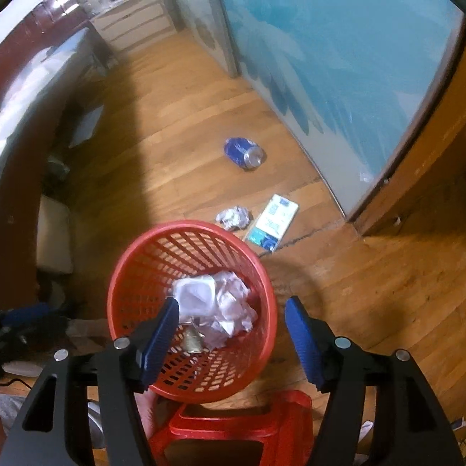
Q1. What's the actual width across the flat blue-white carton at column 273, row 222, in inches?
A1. 3.2 in.

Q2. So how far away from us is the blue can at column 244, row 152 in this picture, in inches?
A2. 22.2 in.

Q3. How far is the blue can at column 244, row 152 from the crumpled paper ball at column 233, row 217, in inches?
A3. 7.4 in.

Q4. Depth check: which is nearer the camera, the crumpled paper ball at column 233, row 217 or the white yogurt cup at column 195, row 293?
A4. The white yogurt cup.

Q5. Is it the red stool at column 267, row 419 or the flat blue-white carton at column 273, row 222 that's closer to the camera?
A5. The red stool.

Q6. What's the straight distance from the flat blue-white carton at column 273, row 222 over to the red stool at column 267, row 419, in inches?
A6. 18.1 in.

